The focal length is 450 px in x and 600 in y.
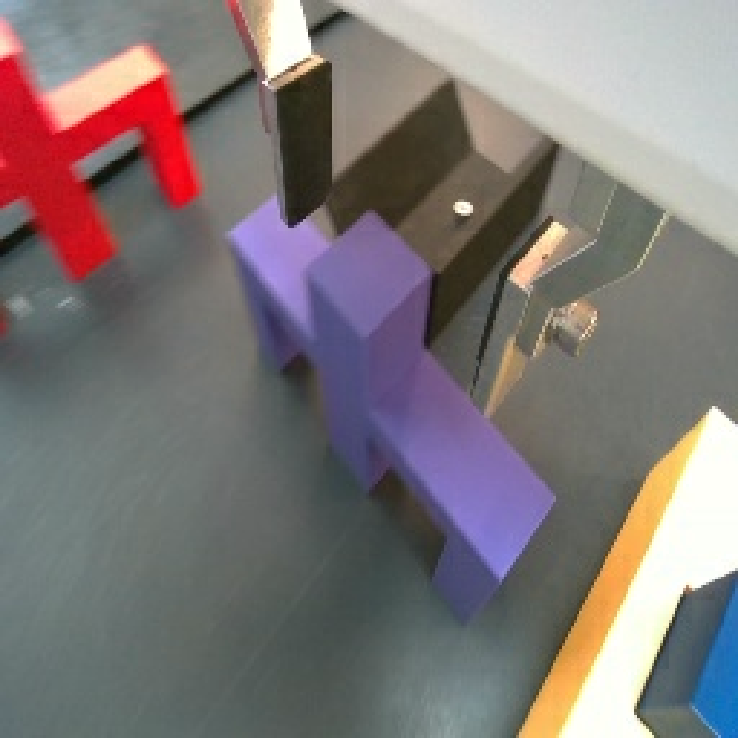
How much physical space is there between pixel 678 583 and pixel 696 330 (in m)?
0.158

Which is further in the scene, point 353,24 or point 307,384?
point 353,24

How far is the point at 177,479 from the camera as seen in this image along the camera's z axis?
8.93 inches

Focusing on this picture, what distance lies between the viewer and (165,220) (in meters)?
0.302

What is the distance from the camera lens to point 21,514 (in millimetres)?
220

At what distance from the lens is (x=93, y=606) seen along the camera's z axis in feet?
0.662

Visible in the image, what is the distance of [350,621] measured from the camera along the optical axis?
0.652 ft

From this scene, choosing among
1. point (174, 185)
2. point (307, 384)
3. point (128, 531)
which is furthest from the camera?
point (174, 185)

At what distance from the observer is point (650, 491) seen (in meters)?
0.200

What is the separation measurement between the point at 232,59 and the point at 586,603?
14.29 inches

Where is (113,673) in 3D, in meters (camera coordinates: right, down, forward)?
(-0.105, 0.097, 0.191)

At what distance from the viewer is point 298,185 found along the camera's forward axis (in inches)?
5.49

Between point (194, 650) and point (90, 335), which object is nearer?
point (194, 650)

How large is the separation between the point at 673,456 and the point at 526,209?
5.31 inches

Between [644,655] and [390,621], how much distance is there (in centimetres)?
9.6

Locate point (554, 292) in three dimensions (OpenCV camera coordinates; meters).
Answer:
(0.047, -0.014, 0.108)

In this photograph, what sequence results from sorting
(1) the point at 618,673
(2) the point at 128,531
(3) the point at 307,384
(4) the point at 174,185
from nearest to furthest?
(1) the point at 618,673
(2) the point at 128,531
(3) the point at 307,384
(4) the point at 174,185

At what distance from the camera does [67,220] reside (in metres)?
0.260

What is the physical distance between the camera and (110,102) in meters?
0.245

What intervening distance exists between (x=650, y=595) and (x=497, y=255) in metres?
0.168

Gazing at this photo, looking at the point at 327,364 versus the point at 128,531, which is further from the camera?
the point at 128,531

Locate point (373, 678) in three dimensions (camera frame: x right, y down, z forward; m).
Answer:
(0.005, 0.097, 0.189)

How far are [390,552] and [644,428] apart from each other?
144mm
